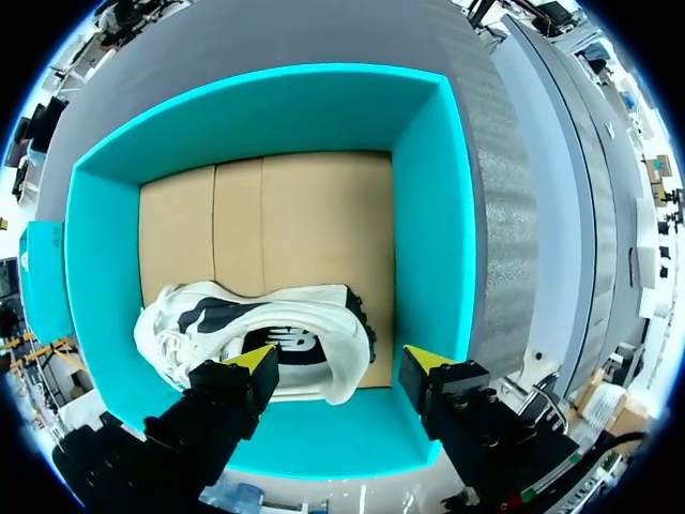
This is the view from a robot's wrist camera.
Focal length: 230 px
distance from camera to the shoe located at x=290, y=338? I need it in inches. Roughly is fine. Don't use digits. Eight inches
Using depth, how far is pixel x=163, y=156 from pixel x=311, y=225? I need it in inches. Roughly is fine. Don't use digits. Seven inches
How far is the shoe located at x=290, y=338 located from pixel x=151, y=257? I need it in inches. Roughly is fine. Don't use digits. Nine inches
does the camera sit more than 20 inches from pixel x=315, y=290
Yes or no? No
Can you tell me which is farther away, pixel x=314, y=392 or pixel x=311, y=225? Pixel x=311, y=225
